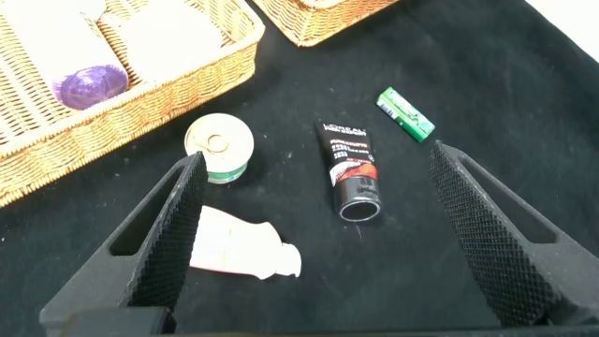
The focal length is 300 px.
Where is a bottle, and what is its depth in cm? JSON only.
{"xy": [240, 247], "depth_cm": 26.4}
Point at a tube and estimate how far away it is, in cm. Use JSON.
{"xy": [343, 140], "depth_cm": 34.7}
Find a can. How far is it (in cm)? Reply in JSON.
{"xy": [219, 136], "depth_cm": 29.8}
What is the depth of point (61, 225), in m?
0.27
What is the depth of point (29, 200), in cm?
26.8
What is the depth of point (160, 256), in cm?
8.2
